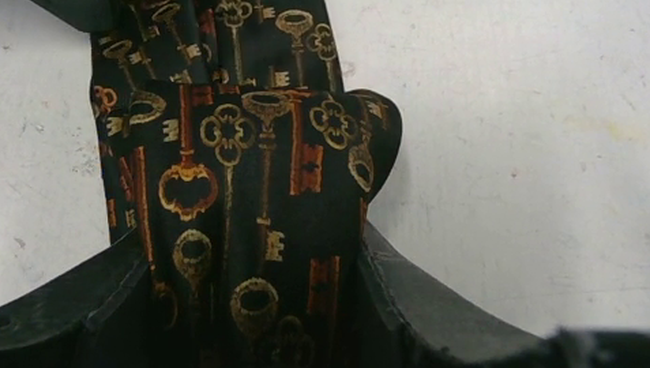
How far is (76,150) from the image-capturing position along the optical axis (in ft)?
0.566

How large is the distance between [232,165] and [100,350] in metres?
0.043

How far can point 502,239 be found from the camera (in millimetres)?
158

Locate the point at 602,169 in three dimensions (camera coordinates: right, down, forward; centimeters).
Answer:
(7.5, -0.4, 16.4)

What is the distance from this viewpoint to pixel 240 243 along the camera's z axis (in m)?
0.104

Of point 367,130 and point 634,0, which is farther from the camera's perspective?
point 634,0

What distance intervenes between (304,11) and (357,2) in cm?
1.9

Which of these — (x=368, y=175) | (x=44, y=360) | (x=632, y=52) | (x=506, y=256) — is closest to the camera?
(x=44, y=360)

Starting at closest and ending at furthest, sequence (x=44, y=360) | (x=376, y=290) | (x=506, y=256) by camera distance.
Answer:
(x=44, y=360)
(x=376, y=290)
(x=506, y=256)

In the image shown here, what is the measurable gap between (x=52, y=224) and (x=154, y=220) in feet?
0.258

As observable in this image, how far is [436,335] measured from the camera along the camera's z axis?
72 mm

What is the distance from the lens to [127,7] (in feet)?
0.601

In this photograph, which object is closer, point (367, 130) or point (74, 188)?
point (367, 130)

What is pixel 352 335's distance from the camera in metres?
0.097

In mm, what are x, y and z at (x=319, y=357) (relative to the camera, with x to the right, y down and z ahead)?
(-1, 31, 109)

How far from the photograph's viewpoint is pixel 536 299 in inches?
5.98

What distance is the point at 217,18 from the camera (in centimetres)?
18.0

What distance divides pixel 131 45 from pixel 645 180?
152 millimetres

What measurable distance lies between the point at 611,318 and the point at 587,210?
0.028m

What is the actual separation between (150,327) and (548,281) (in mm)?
101

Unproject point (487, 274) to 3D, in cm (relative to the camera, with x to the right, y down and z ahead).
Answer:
(4.1, 2.3, 15.5)

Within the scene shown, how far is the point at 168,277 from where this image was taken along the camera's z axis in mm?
104

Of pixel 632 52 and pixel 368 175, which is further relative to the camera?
pixel 632 52
